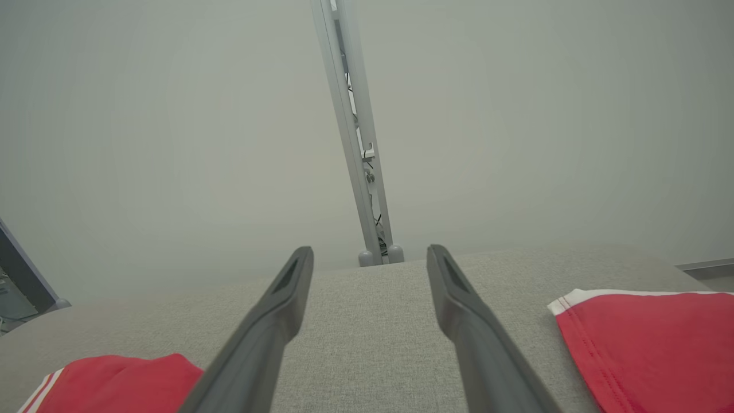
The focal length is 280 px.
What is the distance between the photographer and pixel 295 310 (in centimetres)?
8.6

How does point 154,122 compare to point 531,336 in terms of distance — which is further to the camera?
point 154,122

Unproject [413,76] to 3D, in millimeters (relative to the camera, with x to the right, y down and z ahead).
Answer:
(97, -310, 565)

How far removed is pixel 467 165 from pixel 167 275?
845mm

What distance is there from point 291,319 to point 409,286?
292 millimetres

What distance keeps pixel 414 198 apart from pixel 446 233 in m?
0.122

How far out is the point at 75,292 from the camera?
831 mm

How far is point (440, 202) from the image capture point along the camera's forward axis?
26.17 inches

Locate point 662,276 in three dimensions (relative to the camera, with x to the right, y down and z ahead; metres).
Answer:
(0.319, 0.051, 0.289)

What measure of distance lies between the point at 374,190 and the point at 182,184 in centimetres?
46.7

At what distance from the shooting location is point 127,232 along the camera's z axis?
2.429 ft

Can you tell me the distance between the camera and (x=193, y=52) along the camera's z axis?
574 mm

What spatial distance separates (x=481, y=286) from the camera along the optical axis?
1.101ft

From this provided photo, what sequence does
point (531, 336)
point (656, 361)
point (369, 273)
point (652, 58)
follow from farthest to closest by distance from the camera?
1. point (652, 58)
2. point (369, 273)
3. point (531, 336)
4. point (656, 361)

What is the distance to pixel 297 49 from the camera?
0.562 m

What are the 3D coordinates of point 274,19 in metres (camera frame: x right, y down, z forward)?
(-0.178, -0.412, 0.545)

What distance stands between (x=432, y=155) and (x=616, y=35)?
39.2 centimetres

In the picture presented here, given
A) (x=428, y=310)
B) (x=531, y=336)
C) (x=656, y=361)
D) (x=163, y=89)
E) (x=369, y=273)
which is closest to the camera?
(x=656, y=361)

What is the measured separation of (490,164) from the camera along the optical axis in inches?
24.27

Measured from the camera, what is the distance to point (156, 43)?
569 mm

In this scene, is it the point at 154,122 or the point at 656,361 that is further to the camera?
the point at 154,122

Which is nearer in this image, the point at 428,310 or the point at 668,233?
the point at 428,310
